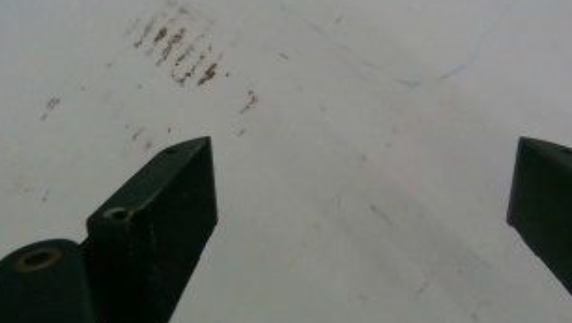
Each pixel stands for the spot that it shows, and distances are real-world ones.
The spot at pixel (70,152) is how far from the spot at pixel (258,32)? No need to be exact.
around 13 centimeters

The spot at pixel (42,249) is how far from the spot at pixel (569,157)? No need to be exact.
around 10 centimeters

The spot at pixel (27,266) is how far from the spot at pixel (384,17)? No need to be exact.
around 21 centimeters

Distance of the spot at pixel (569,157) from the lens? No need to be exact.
around 8 centimeters

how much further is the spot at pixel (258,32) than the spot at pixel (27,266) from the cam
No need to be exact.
around 18 centimeters

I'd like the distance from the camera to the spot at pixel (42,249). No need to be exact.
around 7 centimeters

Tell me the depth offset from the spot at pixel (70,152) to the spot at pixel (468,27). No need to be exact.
around -4 centimeters

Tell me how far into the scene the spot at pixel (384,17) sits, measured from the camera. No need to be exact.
around 23 centimeters

